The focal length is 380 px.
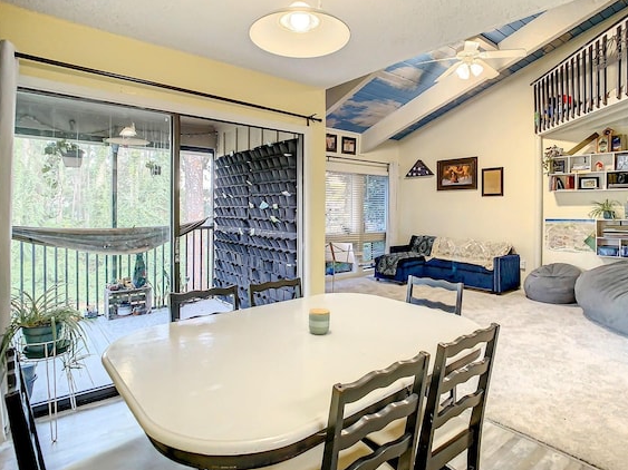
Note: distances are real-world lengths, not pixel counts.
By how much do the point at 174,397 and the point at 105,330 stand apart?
8.18 ft

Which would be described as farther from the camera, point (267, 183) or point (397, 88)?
point (397, 88)

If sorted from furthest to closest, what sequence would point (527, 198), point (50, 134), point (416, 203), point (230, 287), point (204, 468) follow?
point (416, 203), point (527, 198), point (50, 134), point (230, 287), point (204, 468)

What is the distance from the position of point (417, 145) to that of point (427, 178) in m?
0.73

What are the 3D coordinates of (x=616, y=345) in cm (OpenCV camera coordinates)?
(289, 106, 357)

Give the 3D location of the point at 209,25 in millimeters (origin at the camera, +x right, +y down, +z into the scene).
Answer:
(-701, -1412, 2535)

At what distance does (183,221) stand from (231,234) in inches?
78.0

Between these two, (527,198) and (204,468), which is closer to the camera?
(204,468)

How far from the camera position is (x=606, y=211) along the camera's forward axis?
5183mm

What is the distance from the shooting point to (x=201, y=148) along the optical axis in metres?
5.34

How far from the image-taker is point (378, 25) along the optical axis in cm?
249

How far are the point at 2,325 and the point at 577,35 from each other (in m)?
7.06

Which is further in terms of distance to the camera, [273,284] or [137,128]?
[137,128]

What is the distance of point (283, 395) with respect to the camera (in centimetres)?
121

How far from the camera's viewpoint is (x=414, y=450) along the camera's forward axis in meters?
1.25

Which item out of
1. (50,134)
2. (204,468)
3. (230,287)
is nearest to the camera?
(204,468)

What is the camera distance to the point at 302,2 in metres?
1.44

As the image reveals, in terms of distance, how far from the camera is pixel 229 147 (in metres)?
5.32

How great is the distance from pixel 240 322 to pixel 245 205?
3309 mm

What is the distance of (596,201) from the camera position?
17.6 feet

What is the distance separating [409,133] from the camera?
25.2ft

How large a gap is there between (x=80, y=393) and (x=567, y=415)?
3.23m

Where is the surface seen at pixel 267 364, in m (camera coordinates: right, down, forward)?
(-0.17, 0.49, 1.44)
